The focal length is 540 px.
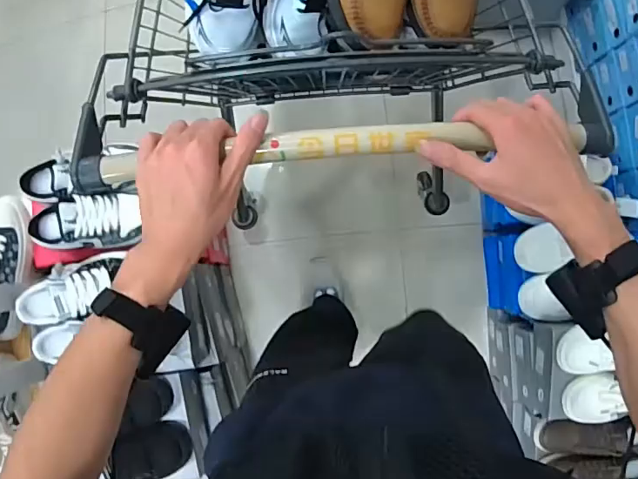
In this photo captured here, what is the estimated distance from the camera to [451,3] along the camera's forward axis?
61.2cm

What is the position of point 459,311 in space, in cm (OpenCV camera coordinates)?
(39.5, 19.6, 146.1)

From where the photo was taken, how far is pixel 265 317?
144.9cm

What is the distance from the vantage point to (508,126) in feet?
1.38

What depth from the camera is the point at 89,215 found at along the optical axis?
2.961ft

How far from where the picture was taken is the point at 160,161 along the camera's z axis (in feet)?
1.43

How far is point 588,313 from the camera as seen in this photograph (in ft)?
1.35

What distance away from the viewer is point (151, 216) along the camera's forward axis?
1.392 feet

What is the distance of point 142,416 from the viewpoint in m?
0.88

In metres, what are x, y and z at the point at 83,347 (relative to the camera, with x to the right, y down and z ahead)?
(-0.174, 0.075, 0.363)

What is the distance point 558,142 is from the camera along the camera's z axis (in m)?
0.42

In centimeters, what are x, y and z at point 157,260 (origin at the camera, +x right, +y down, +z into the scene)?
(-12.4, 1.4, 40.0)

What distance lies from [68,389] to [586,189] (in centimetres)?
42.8

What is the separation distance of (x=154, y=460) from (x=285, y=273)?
26.80 inches
